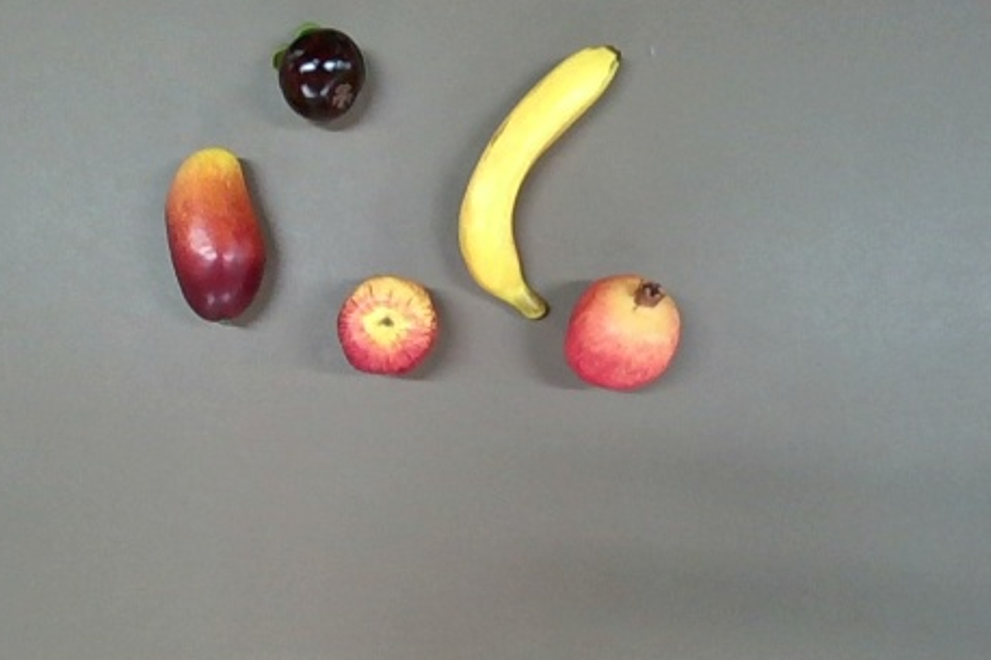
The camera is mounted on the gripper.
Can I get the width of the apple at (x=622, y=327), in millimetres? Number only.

72

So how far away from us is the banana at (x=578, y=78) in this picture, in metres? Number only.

0.568

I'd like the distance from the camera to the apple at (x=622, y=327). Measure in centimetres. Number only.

55.3

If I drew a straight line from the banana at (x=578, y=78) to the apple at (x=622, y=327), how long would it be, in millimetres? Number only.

174

